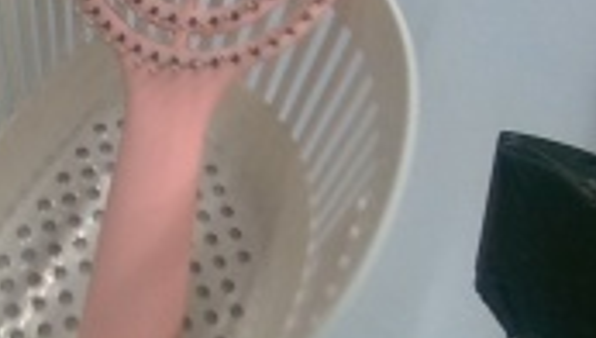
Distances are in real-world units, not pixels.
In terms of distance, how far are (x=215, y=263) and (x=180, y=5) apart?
0.327ft

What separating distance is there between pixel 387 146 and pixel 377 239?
0.083 ft

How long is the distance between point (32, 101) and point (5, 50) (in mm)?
34

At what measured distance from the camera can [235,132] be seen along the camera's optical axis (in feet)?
0.841

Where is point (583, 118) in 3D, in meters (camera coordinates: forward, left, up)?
(0.321, -0.109, 0.020)

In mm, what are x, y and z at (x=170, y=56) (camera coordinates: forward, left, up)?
(176, 31, 27)

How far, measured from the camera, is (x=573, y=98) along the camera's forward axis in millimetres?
326

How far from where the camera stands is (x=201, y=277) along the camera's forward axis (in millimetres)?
241

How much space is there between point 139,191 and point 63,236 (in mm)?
72

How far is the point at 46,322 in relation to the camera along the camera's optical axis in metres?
0.221

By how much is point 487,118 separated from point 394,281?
8.3 centimetres

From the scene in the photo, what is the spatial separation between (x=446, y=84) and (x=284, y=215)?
0.107 metres

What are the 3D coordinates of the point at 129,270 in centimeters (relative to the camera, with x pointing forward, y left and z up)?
(17.7, 4.1, -2.4)

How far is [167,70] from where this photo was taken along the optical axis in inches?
6.96

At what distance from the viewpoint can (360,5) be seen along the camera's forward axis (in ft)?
0.628

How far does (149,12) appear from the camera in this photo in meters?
0.175

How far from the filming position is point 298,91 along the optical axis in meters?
0.225

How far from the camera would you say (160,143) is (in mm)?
176
